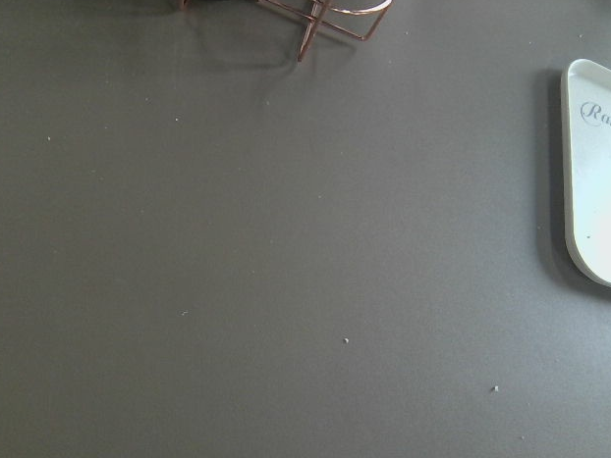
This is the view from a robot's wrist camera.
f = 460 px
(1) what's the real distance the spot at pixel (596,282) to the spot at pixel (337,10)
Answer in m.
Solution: That's roughly 0.300 meters.
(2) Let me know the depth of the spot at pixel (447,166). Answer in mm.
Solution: I'd say 355 millimeters.
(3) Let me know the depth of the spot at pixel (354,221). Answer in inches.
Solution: 12.3 inches from the camera.
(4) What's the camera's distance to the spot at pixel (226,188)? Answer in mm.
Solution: That's 290 millimeters.
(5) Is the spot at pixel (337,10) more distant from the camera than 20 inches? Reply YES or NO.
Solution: NO
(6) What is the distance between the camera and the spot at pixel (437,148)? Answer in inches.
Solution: About 14.1 inches.
